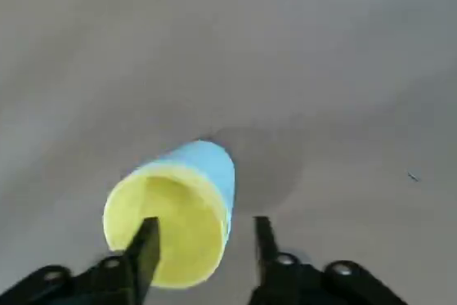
What is the two-direction offset between the gripper axis and the yellow IKEA cup at (184, 189), in cm? Reply in plain English.
Answer: Translate 1.2 cm left and 1.8 cm up.
What's the remaining forward stroke to the yellow IKEA cup at (184, 189), in cm? Reply in plain English.
Answer: The yellow IKEA cup at (184, 189): 0.5 cm.
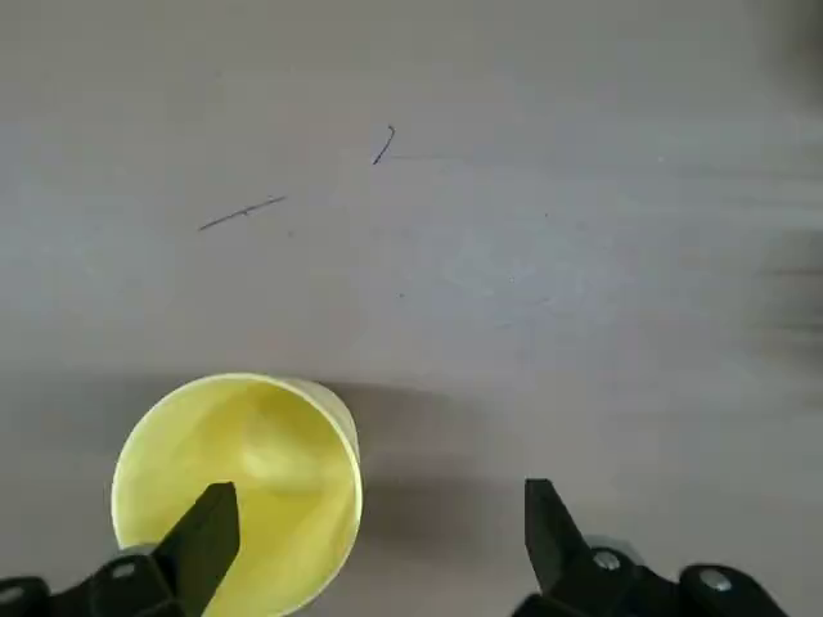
What's the remaining forward stroke to the yellow IKEA cup at (273, 436), in cm? Reply in plain English.
Answer: The yellow IKEA cup at (273, 436): 7.1 cm.
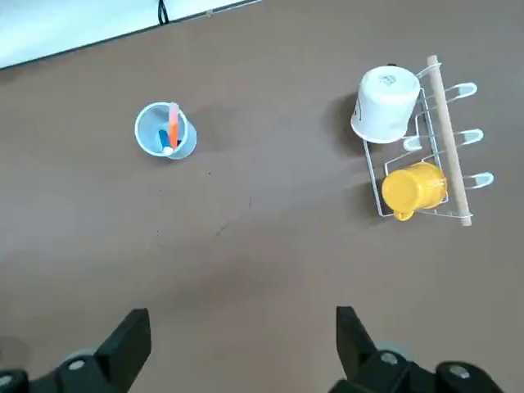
What's the remaining forward stroke to the white mug at (390, 88), in cm? Reply in plain English.
Answer: The white mug at (390, 88): 33.8 cm.
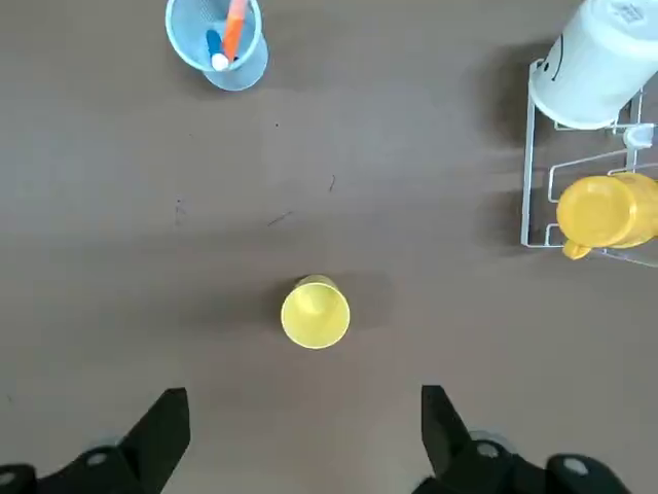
What's the remaining forward stroke to the yellow IKEA cup at (316, 309), in cm? Reply in plain English.
Answer: The yellow IKEA cup at (316, 309): 31.3 cm.
